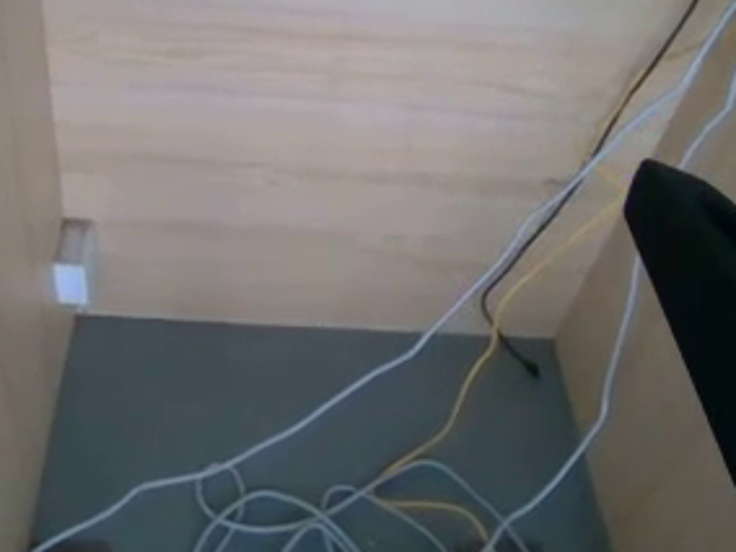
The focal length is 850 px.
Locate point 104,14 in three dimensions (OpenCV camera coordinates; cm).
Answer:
(-28.9, -28.9, 92.0)

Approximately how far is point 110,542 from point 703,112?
0.908 m

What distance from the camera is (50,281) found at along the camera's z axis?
42.43 inches

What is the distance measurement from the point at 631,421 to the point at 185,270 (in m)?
0.641

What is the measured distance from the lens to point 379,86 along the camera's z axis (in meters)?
1.045

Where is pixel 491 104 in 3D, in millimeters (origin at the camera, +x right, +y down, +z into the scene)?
(149, -210, 1086)

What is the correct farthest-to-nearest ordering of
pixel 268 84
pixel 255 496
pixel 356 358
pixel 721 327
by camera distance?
pixel 356 358 → pixel 255 496 → pixel 268 84 → pixel 721 327

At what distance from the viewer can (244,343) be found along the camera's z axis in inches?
52.93

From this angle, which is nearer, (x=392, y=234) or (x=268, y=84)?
(x=268, y=84)

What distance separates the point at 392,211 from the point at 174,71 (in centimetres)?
36.8

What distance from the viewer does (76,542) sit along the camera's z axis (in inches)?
44.10

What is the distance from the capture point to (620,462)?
1245 mm

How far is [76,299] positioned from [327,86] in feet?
1.469

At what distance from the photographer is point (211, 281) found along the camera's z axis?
1.279m

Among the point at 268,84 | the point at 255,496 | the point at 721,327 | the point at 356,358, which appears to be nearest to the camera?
the point at 721,327

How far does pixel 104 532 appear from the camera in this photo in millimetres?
1135

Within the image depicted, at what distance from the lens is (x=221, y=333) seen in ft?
4.418

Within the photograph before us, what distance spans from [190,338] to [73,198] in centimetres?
31.1

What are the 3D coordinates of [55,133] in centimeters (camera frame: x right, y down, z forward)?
(-38.7, -17.6, 103.6)

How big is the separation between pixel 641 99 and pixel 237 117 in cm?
48.9

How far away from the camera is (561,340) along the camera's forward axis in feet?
4.626

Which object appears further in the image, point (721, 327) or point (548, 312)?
point (548, 312)

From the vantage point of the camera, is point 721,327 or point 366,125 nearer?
point 721,327
